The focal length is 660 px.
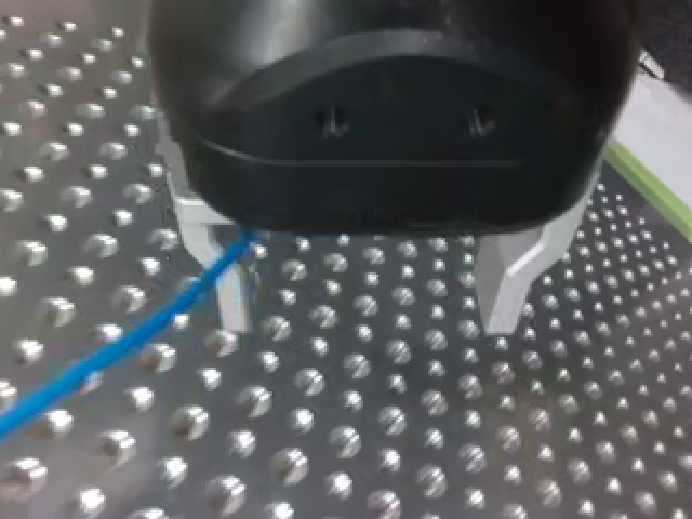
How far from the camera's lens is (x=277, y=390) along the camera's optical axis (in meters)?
0.182

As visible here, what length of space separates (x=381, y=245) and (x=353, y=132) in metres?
0.175

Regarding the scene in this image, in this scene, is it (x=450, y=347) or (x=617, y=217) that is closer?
(x=450, y=347)

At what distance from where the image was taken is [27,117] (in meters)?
0.207

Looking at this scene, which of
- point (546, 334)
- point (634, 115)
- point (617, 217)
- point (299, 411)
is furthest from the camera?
point (634, 115)

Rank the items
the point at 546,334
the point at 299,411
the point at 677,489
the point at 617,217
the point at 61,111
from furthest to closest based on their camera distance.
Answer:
the point at 617,217 > the point at 546,334 > the point at 677,489 > the point at 61,111 > the point at 299,411

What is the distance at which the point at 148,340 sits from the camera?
172 mm

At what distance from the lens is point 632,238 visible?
38.0 cm

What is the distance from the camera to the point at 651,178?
1.531 feet

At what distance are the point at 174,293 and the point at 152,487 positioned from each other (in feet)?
0.196

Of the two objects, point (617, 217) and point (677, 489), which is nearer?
point (677, 489)

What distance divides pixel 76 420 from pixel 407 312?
0.401ft

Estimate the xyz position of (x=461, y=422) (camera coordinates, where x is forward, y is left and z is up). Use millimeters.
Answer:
(209, -37, -52)

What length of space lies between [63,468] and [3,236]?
0.223 feet

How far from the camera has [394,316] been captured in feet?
0.753

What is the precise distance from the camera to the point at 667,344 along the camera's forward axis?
0.312 meters

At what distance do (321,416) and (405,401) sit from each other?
0.032m

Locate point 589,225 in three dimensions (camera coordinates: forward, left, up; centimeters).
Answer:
(36.2, -13.1, 1.8)

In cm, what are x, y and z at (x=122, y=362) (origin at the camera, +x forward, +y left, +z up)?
(16.4, 5.7, -2.6)

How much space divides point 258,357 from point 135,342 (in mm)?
37

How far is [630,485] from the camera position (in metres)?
0.229

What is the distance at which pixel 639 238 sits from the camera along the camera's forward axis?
1.255 ft

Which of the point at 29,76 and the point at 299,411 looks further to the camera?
the point at 29,76
